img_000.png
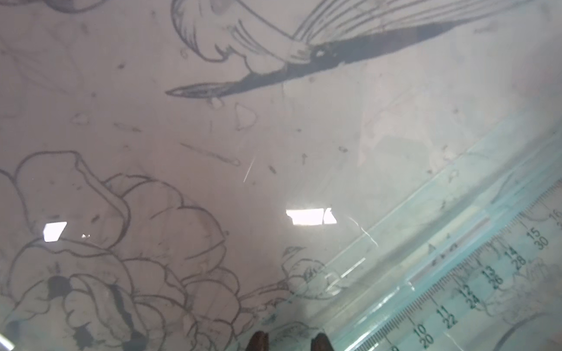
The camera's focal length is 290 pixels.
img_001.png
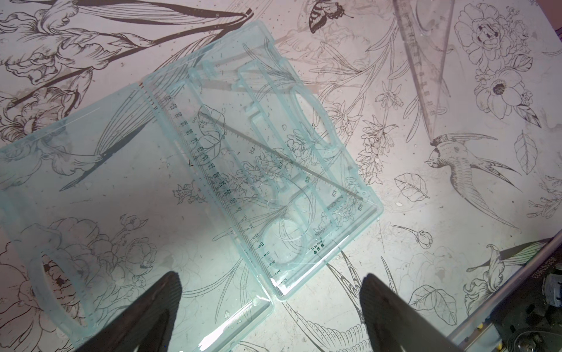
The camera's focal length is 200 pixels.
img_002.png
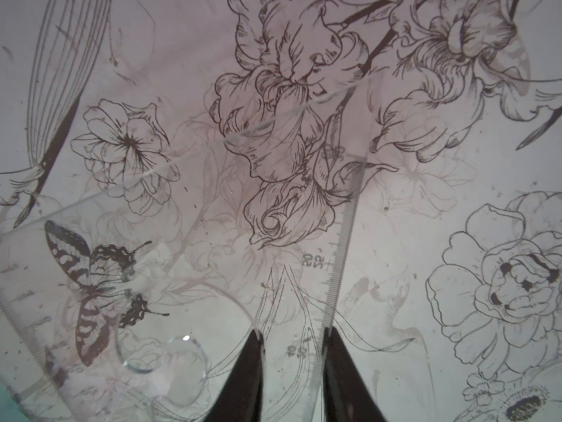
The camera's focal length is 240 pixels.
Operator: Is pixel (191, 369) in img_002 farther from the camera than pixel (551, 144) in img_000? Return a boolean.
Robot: True
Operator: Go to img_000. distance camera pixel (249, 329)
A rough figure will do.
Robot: 95 millimeters.
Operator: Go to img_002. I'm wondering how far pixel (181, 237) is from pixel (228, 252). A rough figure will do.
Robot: 30 millimeters.
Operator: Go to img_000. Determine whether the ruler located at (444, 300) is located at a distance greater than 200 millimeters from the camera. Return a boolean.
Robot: False
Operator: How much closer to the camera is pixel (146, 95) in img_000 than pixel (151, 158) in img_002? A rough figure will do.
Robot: 56 millimeters.
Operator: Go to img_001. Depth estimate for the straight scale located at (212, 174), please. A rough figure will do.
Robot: 208 millimeters.
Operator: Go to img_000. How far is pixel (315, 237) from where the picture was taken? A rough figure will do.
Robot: 94 millimeters.
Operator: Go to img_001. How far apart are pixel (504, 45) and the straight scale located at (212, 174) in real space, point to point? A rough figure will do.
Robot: 461 millimeters.
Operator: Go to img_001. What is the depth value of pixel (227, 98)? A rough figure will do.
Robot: 222 millimeters.
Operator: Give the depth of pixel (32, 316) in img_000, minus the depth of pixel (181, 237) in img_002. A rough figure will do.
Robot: -60 millimeters.
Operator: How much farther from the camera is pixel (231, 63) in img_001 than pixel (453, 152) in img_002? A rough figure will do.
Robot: 100 millimeters.
